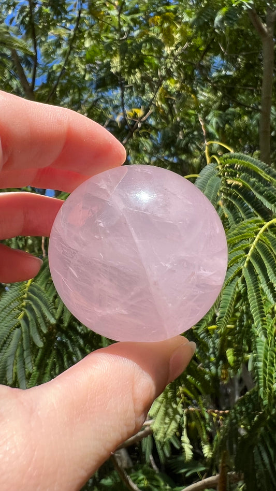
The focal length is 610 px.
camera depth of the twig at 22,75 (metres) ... 2.1
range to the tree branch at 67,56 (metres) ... 2.1
